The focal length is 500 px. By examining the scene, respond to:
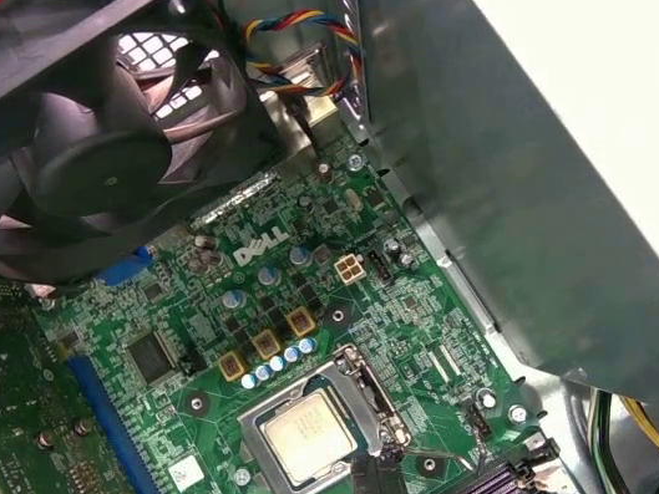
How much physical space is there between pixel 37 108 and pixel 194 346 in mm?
133

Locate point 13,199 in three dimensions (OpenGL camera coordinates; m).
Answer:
(-0.086, 0.013, -0.136)

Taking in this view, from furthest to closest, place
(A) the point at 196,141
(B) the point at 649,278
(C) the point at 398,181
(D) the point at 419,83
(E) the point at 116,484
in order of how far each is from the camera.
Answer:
1. (C) the point at 398,181
2. (E) the point at 116,484
3. (A) the point at 196,141
4. (D) the point at 419,83
5. (B) the point at 649,278

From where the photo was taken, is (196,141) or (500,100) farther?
(196,141)

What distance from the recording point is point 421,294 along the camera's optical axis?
0.218 meters

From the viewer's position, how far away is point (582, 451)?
207 millimetres

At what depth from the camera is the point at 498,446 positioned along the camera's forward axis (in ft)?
0.670

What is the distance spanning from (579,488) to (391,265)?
0.124 metres

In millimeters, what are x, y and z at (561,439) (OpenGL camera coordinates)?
(103, -85, -210)

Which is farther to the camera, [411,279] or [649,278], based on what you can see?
[411,279]

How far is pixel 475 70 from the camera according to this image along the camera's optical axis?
10.0cm

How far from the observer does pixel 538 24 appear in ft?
0.275

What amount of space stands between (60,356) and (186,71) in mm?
153

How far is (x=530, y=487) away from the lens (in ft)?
0.630

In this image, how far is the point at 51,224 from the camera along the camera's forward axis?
0.515 ft

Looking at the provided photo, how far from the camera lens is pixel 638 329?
0.312ft

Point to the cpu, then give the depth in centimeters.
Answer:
(309, 438), 20.9 centimeters

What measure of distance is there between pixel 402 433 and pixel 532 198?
0.439ft
